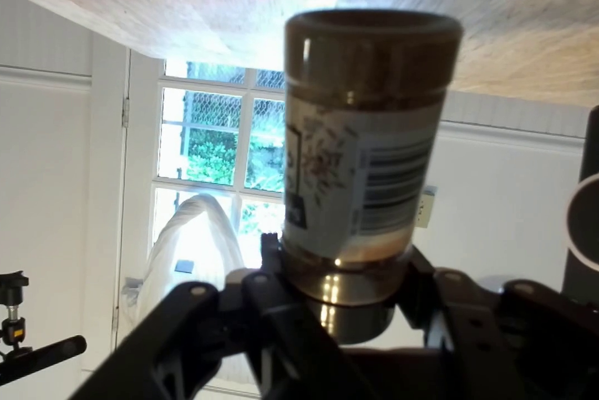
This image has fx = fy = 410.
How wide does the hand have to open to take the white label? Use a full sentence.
The estimated width of the white label is 37 mm.
